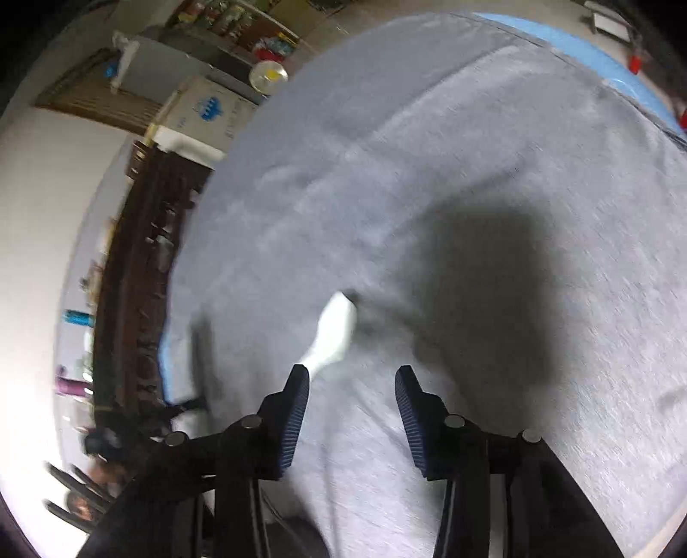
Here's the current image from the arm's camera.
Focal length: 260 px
what depth is the white spoon at (337, 333) at
Answer in centimetres. Digits only. -> 19.7
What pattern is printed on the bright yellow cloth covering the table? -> The cloth on the table is plain grey, not bright yellow.
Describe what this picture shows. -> A black two-fingered gripper is held above a small white object on a cloth-covered table, with a cluttered room in the background.
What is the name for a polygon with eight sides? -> An octagon
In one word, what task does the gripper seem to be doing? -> Grasping
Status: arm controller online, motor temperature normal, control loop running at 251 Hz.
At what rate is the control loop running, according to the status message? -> The control loop is running at 251 Hz.
how much deeper in the frame is the spot at (191, 340) than the spot at (534, 380)
Answer in centimetres. Digits only. -> 29.2
